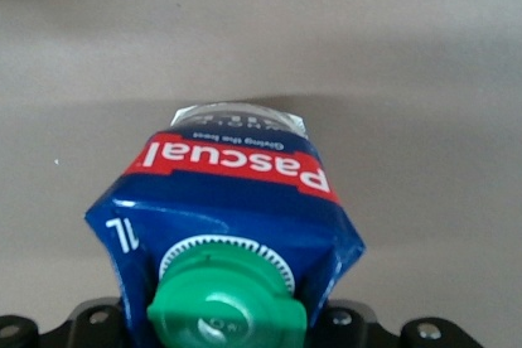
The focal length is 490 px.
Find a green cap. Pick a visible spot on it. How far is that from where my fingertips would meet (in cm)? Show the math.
Where the fingertips would meet: pixel (229, 296), depth: about 16.4 cm
Green cap: pixel (223, 310), depth: about 10.5 cm
Forward = object depth - fingertip depth = 10.5 - 16.4 = -5.9 cm
Right of the fingertips: about 0.3 cm
Down from the fingertips: about -1.9 cm
Straight-line distance = sqrt(forward^2 + right^2 + down^2) = sqrt((-5.9)^2 + 0.3^2 + (-1.9)^2) = 6.2 cm
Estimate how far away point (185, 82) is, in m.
0.295
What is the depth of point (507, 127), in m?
0.302
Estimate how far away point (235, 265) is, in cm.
10.5
